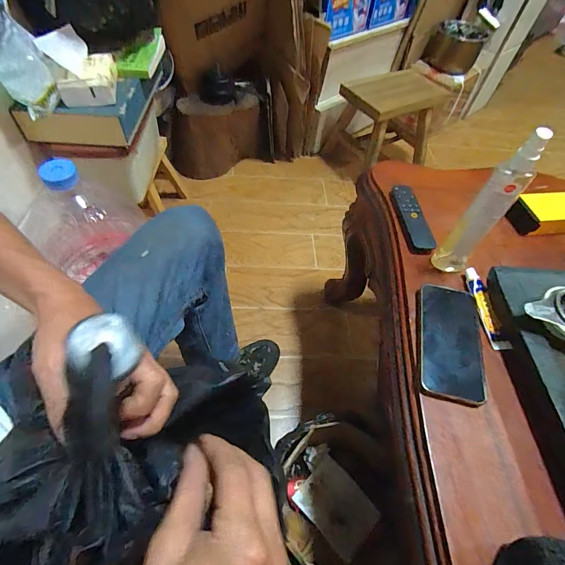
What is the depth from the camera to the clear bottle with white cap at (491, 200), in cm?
44.3
